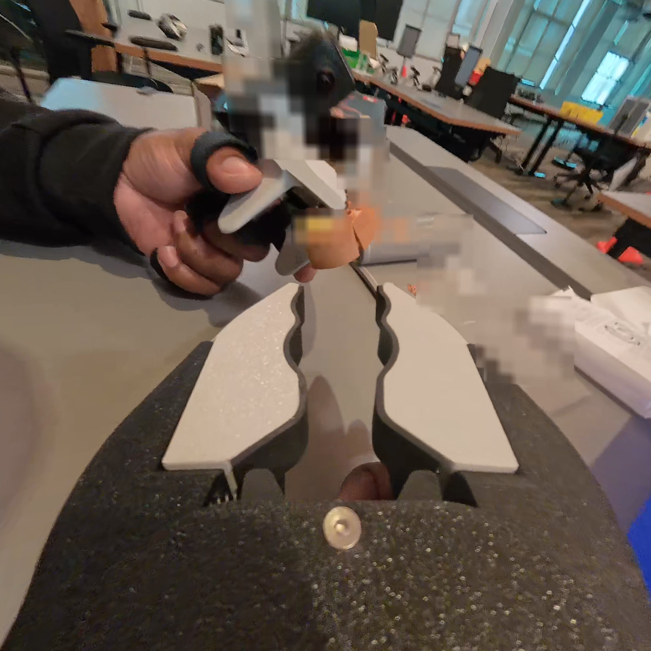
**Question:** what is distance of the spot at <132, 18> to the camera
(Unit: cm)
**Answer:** 189.1 cm.

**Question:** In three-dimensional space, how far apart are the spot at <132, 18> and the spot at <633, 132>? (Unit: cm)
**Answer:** 447.0 cm.

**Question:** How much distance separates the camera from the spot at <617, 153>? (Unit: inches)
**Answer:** 125.2 in.

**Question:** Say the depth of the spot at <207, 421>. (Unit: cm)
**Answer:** 7.3 cm.

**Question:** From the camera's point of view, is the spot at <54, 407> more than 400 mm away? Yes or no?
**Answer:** No.

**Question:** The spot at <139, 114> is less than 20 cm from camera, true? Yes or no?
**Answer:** No.

